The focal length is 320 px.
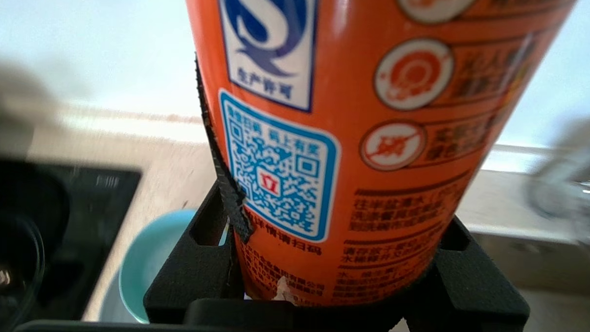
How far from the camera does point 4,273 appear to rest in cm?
34.6

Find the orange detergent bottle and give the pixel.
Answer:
[347,134]

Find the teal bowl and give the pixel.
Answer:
[151, 265]

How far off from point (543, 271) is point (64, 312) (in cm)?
66.8

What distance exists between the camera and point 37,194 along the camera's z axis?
40.7 cm

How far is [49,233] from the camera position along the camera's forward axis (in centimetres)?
37.6

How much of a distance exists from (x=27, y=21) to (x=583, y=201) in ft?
2.06

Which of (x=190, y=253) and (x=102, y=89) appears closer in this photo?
(x=190, y=253)

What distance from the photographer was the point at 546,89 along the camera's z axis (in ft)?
1.14

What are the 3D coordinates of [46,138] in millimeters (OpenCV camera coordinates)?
(-368, -41, 460)

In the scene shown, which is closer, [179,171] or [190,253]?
[190,253]

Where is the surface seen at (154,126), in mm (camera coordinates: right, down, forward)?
(-199, -56, 445)

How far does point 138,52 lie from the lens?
35.3 centimetres

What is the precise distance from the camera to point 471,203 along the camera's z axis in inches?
16.31

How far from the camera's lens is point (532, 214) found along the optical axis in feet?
1.32

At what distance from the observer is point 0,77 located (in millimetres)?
398

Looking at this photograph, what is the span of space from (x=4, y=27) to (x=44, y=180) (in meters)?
0.19

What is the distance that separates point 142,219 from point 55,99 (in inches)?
8.28
